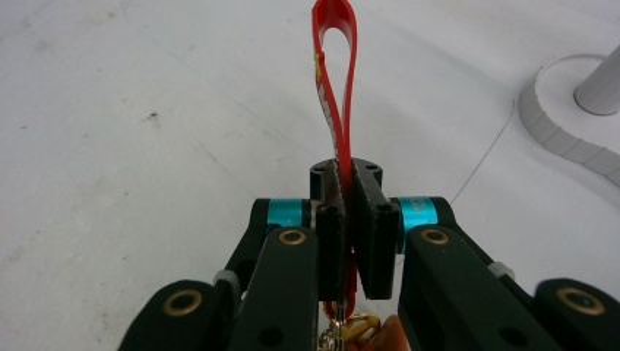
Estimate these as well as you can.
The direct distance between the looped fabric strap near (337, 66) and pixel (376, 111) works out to 4cm.
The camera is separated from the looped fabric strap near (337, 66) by 20cm.
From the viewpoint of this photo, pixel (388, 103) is 18cm away.
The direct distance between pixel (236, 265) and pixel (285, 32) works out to 18cm.
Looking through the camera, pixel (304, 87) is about 19cm away.
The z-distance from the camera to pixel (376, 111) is 18cm.
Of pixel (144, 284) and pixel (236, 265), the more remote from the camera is pixel (144, 284).
